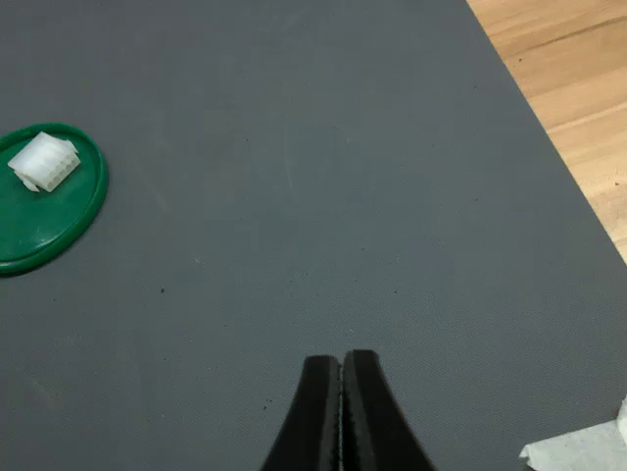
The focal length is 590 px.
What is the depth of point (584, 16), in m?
0.301
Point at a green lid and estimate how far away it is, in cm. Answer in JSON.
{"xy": [39, 231], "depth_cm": 29.4}
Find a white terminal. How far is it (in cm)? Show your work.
Location: (44, 161)
Opposite edges: (23, 182), (68, 140)
Span in the image = √((68 - 23)² + (182 - 140)²) = 62 px
Physical span ≈ 3.0 cm
Distance from the camera = focal length · physical span / span in the image = 590 · 3.0 / 62 = 28.5 cm
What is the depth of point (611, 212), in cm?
24.6
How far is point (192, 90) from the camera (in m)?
0.327
